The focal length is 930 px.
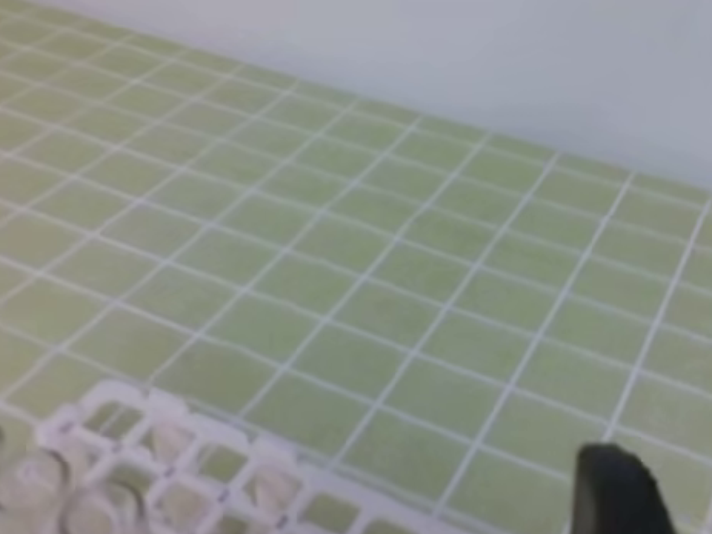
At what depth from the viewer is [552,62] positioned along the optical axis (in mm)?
583

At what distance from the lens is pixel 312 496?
1.197 feet

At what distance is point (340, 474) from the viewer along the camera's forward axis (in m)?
0.375

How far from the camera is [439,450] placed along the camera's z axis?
1.275 feet

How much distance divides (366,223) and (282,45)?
0.693ft

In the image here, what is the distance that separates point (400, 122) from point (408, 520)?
0.338 m

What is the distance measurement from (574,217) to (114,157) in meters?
0.277

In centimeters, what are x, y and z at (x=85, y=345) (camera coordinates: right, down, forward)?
(-12.4, 3.6, 43.3)

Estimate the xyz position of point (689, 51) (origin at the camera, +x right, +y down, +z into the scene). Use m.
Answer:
(0.190, -0.122, 0.538)

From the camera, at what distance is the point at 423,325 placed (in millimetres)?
456

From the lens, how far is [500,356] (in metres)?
0.440

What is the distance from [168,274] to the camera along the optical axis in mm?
482

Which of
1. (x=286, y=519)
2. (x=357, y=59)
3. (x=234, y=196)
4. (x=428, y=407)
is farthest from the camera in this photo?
(x=357, y=59)

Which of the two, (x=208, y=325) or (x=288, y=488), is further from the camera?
(x=208, y=325)

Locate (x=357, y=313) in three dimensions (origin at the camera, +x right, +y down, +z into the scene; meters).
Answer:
(0.001, 0.023, 0.462)

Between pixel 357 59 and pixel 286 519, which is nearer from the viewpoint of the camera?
pixel 286 519

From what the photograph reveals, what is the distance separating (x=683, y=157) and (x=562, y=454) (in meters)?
0.257

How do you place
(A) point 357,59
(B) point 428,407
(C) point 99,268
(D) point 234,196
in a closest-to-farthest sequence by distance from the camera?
(B) point 428,407 < (C) point 99,268 < (D) point 234,196 < (A) point 357,59

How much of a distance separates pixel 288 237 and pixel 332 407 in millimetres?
134

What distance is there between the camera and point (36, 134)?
0.596m

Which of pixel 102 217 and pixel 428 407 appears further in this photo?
pixel 102 217

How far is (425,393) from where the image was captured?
1.369ft
